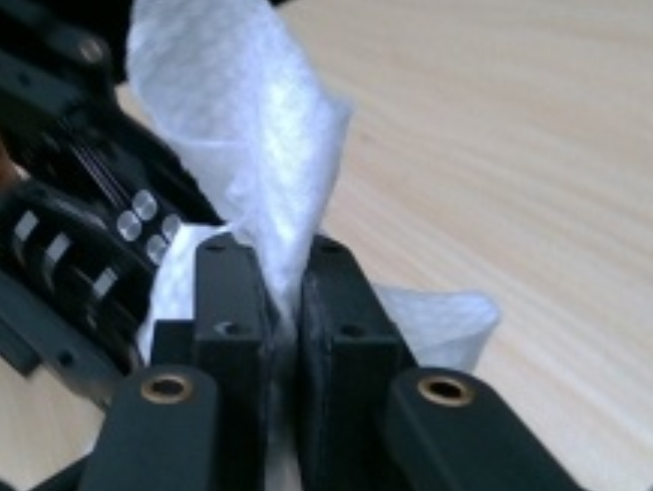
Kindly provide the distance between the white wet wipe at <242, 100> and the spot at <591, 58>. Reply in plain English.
Roughly 12.4 in.

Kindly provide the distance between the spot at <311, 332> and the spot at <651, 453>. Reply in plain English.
Roughly 6.4 in.

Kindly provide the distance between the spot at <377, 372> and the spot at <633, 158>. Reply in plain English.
Roughly 10.6 in.

